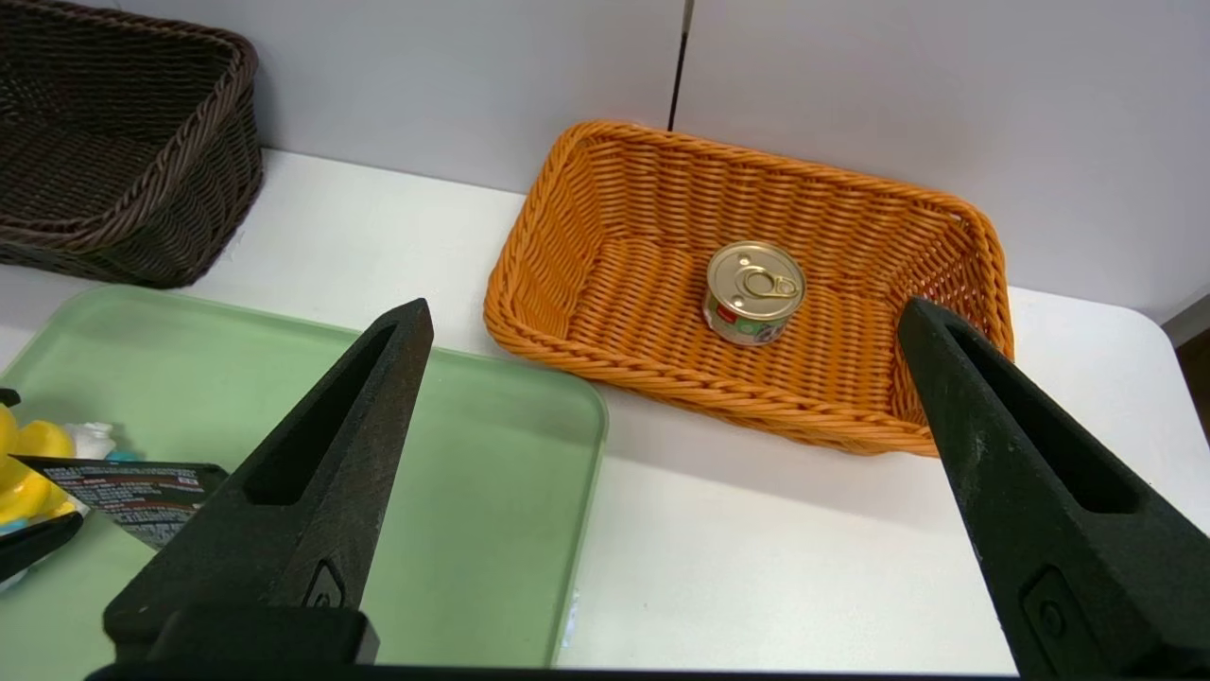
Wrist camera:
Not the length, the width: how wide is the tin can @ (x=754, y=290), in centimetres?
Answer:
I'd say 6.5cm.
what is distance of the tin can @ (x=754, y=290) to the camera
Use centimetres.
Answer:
It's about 41.0cm away.
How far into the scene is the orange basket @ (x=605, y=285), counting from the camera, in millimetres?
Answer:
Estimated at 450mm.
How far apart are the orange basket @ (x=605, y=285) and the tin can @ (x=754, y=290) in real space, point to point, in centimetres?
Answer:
10.8cm or so.
